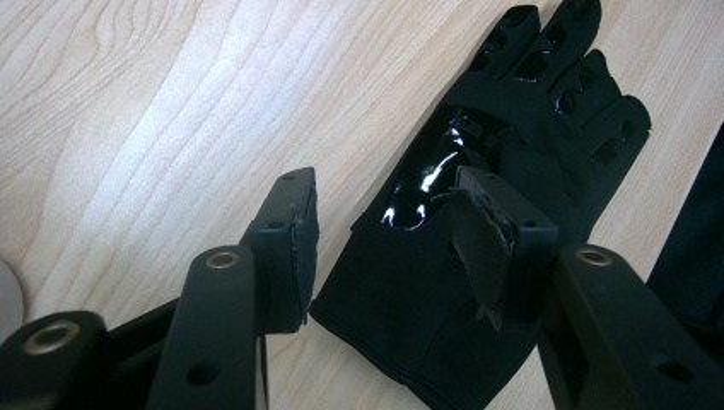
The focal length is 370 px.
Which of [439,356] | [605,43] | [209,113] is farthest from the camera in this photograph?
[605,43]

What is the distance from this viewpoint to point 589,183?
0.17 m

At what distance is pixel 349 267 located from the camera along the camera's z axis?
5.81 inches

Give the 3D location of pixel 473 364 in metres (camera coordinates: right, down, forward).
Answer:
(0.045, 0.064, 0.148)

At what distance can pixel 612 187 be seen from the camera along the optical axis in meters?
0.18

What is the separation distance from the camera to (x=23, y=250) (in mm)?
146

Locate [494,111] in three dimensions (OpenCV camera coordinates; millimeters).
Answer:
(60, -43, 169)

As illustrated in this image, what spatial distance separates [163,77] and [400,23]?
11.8cm

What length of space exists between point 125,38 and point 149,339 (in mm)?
158

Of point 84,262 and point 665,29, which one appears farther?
point 665,29

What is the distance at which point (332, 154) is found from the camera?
0.564 ft

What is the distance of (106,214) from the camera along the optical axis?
15.3 cm

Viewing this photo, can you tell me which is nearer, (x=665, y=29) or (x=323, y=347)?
(x=323, y=347)

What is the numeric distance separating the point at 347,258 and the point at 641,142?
159 millimetres

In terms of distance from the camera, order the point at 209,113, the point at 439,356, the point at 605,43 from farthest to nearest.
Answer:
the point at 605,43
the point at 209,113
the point at 439,356

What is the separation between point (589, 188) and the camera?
0.573ft

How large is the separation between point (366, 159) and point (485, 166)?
0.05 m

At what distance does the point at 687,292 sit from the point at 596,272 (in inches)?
7.71

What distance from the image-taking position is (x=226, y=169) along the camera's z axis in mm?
164

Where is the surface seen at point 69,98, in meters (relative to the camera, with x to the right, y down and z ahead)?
(-0.127, -0.046, 0.159)

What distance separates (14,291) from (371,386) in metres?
0.14

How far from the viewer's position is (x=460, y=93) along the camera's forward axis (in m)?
0.17

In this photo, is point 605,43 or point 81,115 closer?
point 81,115
